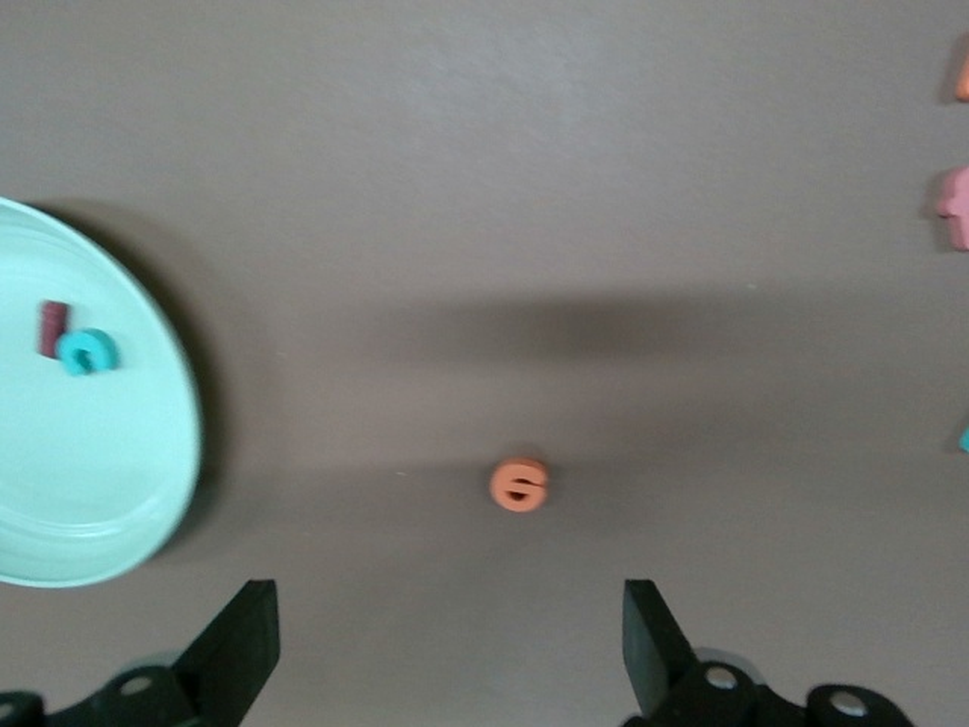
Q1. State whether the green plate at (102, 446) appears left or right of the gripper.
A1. For the green plate at (102, 446), it's left.

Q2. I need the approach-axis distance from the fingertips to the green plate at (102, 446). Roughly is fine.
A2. That'd be 0.13 m.

